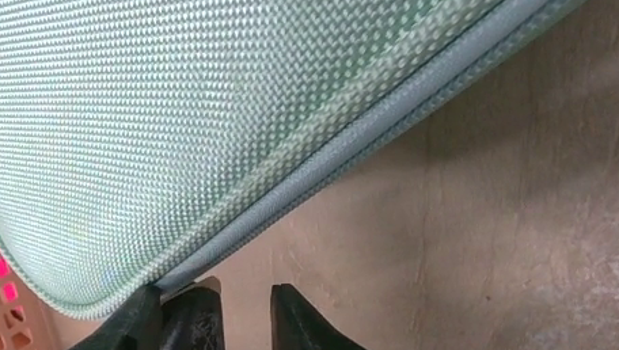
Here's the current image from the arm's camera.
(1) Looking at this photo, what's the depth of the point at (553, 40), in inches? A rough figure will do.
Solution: 6 inches.
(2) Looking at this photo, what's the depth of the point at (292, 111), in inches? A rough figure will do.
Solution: 5 inches.
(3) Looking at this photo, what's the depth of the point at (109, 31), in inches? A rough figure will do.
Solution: 5 inches.
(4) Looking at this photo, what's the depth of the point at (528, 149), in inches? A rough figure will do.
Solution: 7 inches.
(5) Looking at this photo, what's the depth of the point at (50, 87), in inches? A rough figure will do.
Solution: 6 inches.
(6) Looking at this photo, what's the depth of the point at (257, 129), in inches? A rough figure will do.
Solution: 5 inches.
